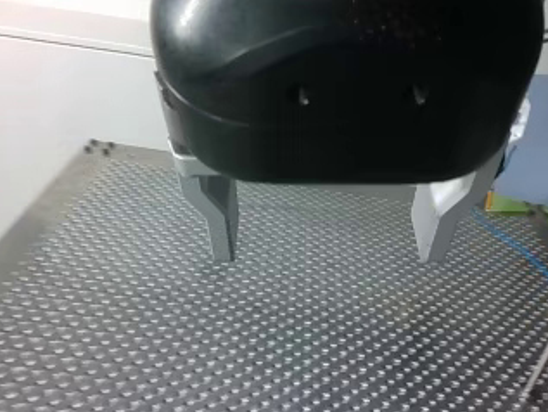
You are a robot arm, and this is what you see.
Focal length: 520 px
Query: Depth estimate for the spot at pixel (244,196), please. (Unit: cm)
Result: Approx. 84.2 centimetres.
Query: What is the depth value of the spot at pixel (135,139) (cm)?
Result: Approx. 143.0 centimetres.
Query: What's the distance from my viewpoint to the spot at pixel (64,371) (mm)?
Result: Approx. 512 millimetres.
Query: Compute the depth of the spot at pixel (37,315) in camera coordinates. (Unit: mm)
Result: Approx. 569 millimetres.
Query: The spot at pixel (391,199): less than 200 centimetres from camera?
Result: Yes.
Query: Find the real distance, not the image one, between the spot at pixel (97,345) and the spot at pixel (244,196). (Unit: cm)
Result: Approx. 36.4 centimetres.
